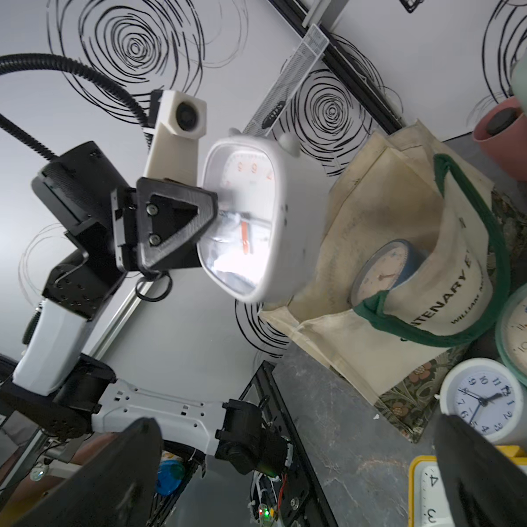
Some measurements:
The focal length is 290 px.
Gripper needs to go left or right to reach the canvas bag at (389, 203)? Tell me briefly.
My answer: right.

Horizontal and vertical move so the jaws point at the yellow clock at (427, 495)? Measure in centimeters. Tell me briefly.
Jog 13.7cm to the right and 25.9cm down.

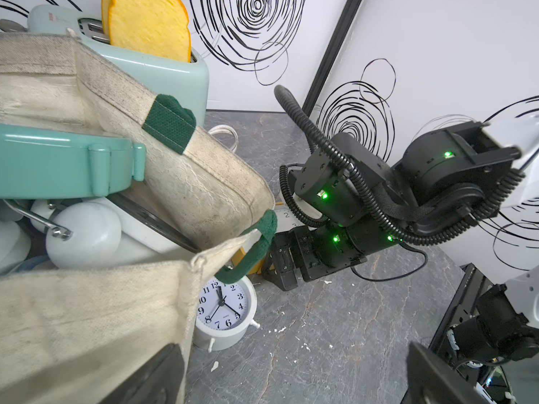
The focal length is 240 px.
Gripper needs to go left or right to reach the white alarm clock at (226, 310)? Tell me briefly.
My answer: left.

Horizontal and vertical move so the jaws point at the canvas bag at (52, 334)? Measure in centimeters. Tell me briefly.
Jog 10.0cm to the left and 0.2cm up.

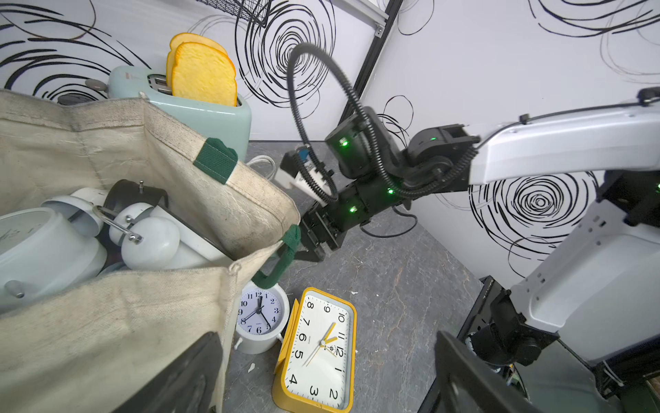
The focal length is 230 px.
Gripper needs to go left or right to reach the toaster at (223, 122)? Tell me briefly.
My answer: left.

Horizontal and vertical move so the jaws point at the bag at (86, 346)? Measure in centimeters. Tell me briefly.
Jog 13.3cm to the left and 3.2cm down.

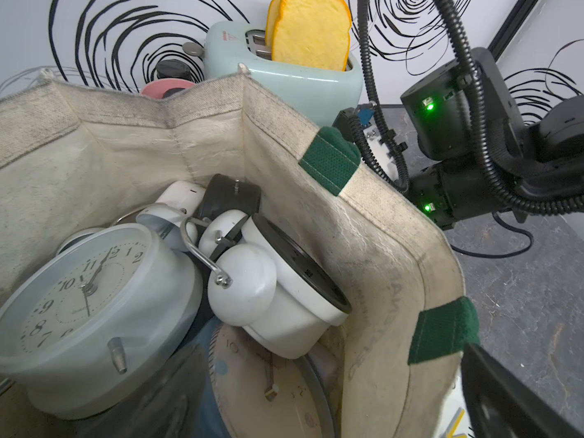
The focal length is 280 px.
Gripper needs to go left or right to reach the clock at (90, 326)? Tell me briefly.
My answer: left.

